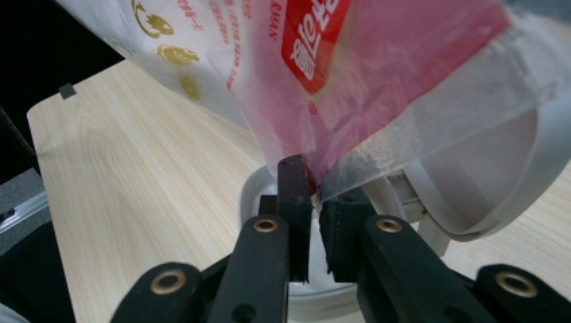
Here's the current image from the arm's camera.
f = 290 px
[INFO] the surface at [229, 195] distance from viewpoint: 11.1 in.
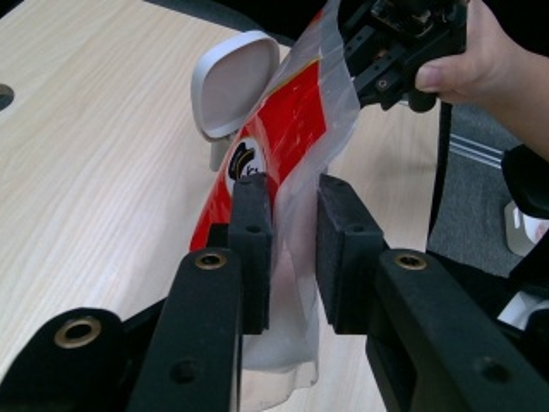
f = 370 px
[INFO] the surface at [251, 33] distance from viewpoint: 9.9 in.
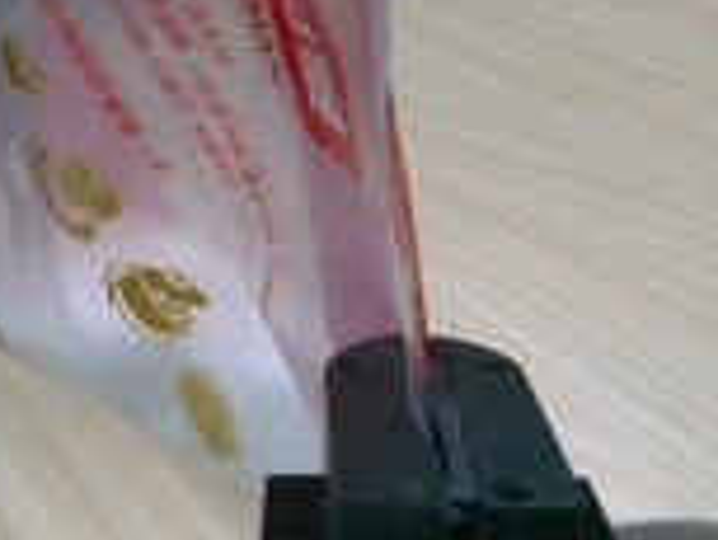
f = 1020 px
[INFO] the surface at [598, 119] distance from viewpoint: 17.8 in.
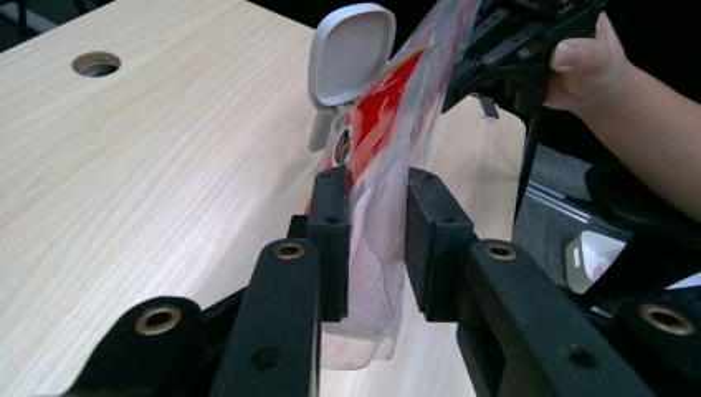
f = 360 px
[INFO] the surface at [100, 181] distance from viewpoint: 13.0 in.
